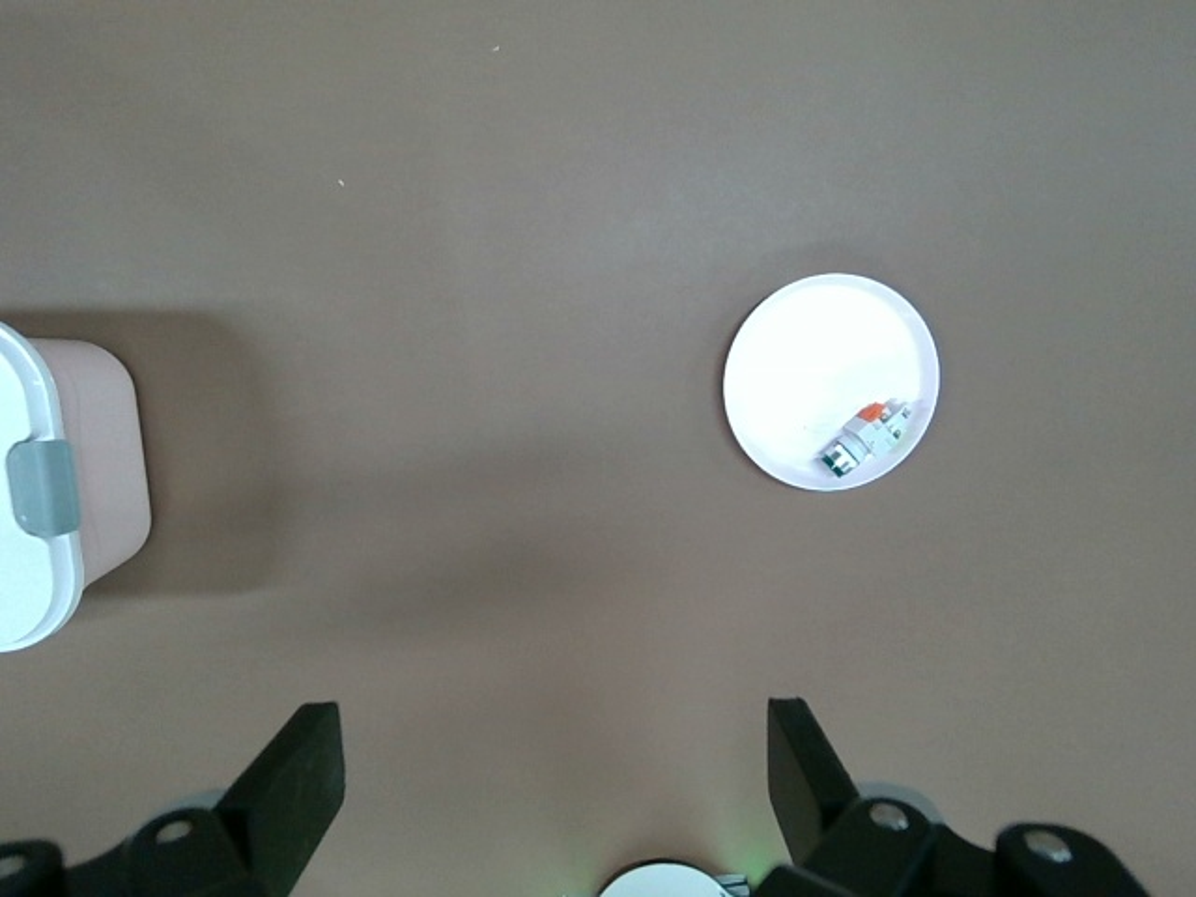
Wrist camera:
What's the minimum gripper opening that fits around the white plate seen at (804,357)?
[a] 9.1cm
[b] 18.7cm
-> b
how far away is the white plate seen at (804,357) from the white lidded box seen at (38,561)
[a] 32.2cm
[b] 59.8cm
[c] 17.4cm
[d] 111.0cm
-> b
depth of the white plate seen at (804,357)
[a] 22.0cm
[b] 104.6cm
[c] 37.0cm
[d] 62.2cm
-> d
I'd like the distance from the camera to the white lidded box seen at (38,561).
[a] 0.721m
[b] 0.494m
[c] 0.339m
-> b
